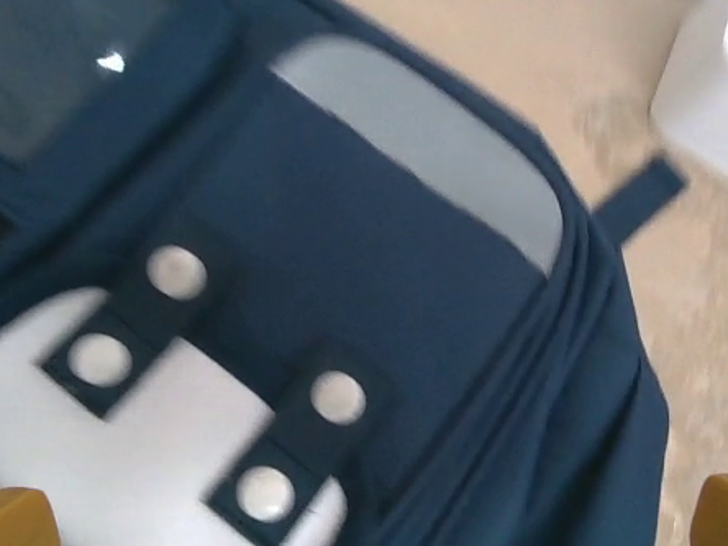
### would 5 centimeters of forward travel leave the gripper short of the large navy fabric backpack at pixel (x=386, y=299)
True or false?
true

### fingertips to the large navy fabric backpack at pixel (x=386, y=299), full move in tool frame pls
right: 0.6 centimeters / down: 2.2 centimeters / forward: 10.6 centimeters

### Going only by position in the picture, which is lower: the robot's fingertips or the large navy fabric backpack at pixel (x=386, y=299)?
the robot's fingertips

